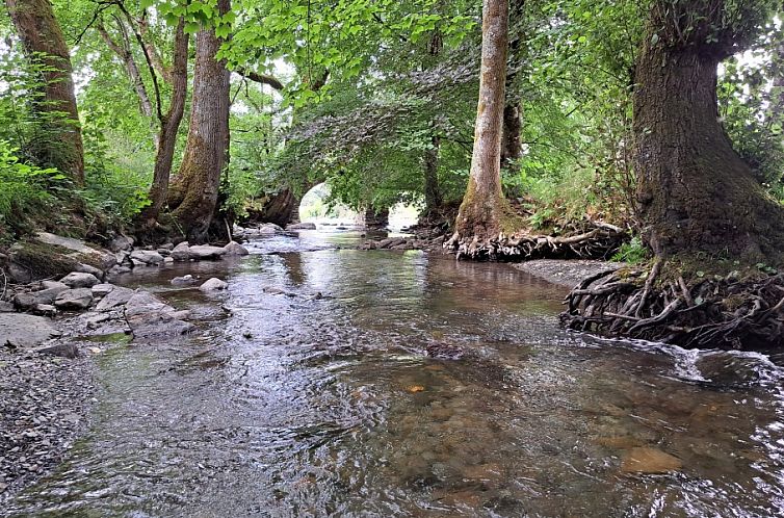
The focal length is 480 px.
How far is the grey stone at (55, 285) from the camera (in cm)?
618.0
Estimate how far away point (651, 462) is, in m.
2.258
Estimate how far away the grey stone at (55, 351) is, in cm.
372.1
